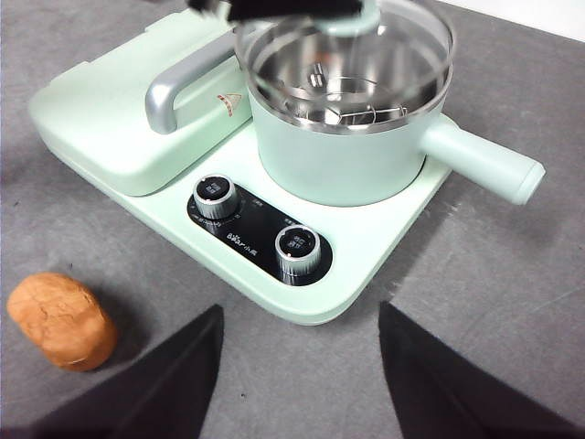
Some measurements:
Question: How far does the hand need to go straight ahead to be even with the potato? Answer in m.
Answer: 0.155 metres

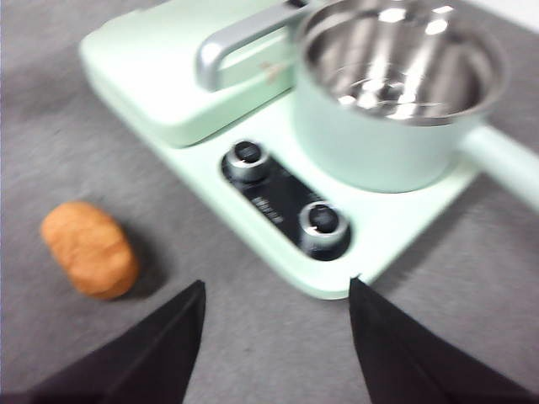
Question: How far does the hand need to go straight ahead to be even with the orange-brown potato? Answer in m.
Answer: 0.159 metres

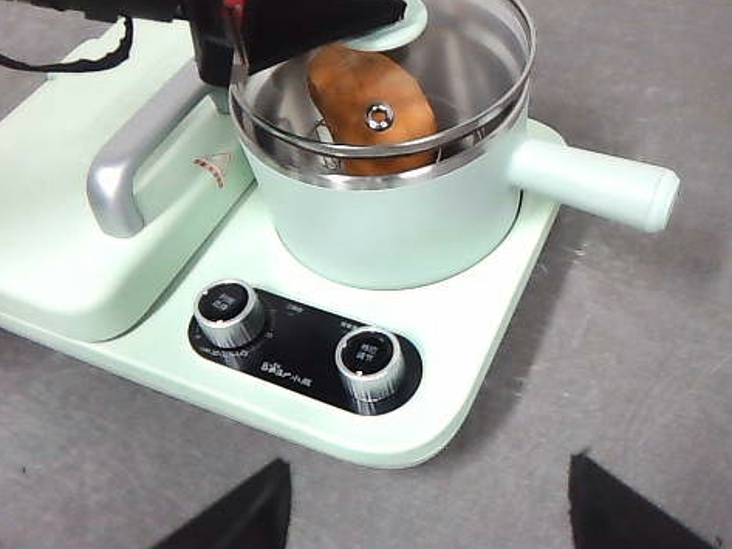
Question: How far does the hand need to go straight ahead to be even with the lid at (486, 28)? Answer in m.
Answer: 0.300 metres

